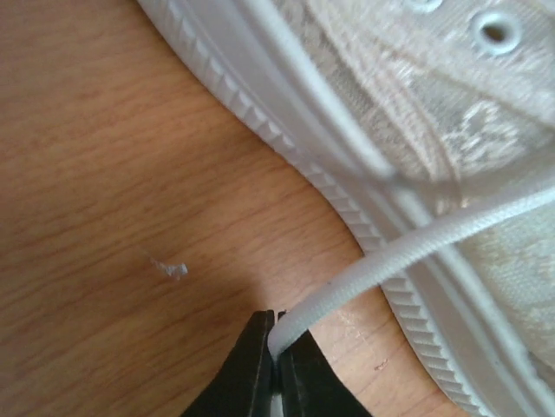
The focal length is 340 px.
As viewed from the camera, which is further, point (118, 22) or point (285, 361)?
point (118, 22)

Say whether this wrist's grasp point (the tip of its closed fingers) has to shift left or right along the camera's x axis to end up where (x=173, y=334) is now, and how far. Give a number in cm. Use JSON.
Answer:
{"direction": "left", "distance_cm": 3.0}

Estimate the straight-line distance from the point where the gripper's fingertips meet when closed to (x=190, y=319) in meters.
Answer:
0.026

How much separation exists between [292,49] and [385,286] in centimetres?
7.9

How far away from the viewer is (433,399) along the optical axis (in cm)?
12.3

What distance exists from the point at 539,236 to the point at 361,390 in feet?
0.259

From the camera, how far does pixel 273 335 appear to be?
0.257 ft

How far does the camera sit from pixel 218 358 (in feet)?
0.330

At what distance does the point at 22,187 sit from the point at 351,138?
0.274 ft

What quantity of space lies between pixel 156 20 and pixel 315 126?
5.5 cm

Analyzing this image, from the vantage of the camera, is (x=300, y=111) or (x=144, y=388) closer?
(x=300, y=111)

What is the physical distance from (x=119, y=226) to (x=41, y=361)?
4.0cm

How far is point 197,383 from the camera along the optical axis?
0.098 meters

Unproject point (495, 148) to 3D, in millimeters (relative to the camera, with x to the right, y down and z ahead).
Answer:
(40, -11, 60)

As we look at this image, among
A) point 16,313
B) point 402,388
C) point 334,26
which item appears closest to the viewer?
point 334,26

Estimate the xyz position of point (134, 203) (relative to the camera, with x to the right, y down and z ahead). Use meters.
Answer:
(-0.039, -0.002, 0.095)

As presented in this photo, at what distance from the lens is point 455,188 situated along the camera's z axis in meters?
0.064

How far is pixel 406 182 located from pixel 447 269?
24 millimetres

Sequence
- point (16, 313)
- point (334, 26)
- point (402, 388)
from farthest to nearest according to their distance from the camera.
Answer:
point (402, 388) > point (16, 313) > point (334, 26)

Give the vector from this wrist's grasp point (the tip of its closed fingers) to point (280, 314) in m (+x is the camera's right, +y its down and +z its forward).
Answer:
(0.001, -0.003, 0.006)

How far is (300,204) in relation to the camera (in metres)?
0.110

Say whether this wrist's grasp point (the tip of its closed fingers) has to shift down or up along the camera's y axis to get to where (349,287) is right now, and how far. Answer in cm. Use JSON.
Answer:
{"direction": "up", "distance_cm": 1.7}

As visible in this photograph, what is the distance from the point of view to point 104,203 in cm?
9.3

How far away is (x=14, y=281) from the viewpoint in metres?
0.086

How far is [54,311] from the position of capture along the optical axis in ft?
0.290

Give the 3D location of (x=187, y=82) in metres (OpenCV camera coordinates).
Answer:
(-0.026, -0.038, 0.100)
